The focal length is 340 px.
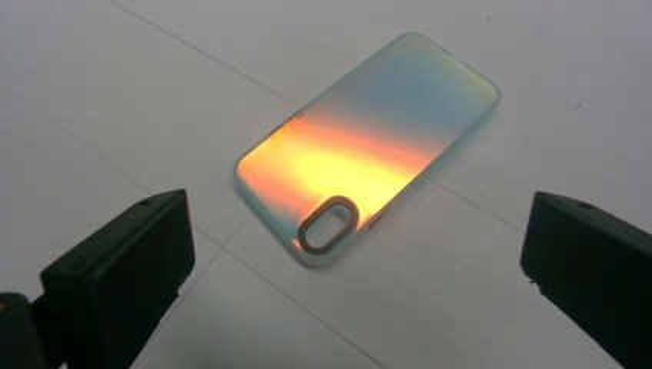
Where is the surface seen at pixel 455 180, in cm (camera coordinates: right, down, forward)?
(7.1, -0.2, 18.3)

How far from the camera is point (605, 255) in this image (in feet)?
0.228

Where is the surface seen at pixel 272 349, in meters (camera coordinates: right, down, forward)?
(-0.025, 0.078, 0.157)

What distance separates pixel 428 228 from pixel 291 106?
4.21 inches

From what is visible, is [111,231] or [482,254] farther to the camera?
[482,254]

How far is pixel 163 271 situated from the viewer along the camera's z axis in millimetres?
77

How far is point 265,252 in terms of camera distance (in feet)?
0.569

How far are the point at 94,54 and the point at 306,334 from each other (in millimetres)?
230

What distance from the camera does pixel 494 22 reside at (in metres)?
0.223

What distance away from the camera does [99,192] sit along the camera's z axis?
19.0 centimetres

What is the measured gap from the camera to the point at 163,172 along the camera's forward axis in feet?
0.632

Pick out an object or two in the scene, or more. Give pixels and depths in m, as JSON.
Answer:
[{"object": "iridescent phone case", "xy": [362, 151], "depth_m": 0.191}]

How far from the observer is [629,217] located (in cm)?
17.1

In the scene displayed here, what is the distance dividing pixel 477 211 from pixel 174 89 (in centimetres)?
19.6

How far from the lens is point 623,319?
0.220 feet

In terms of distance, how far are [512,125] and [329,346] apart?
0.520 ft

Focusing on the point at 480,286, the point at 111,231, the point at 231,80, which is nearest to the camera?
the point at 111,231
